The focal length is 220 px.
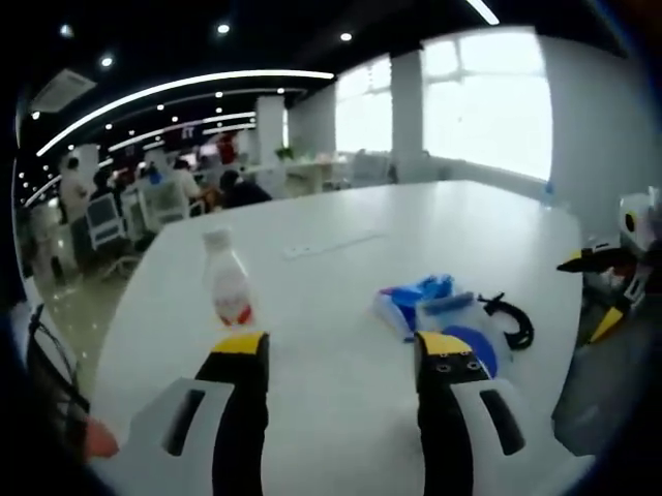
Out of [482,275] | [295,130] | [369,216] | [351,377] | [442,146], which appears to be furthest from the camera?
[295,130]

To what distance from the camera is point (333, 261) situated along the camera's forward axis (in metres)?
0.48

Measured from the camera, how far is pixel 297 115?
221.38 inches

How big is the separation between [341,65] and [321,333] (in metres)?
5.09

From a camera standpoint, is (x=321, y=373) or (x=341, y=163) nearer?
(x=321, y=373)

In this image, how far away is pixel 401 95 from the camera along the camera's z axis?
2.70m

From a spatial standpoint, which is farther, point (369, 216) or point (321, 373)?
point (369, 216)

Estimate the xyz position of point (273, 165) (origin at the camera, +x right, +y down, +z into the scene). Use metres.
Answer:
(-1.007, -1.159, 3.077)

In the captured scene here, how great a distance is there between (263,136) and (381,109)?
10.177 feet

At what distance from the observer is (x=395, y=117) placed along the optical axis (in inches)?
116.57

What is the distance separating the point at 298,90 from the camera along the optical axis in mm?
4585

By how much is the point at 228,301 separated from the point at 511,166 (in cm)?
266.6

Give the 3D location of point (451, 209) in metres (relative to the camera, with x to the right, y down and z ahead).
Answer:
(0.492, -0.147, 0.877)

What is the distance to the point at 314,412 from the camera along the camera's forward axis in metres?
0.18

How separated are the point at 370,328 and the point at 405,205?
2.379ft

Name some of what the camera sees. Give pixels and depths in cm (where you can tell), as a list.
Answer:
- white power strip (321,246): 55.6 cm
- clear water bottle (226,292)
- white table (341,217): 76.7 cm

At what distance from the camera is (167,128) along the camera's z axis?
76.61 inches

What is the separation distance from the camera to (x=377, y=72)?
9.692ft
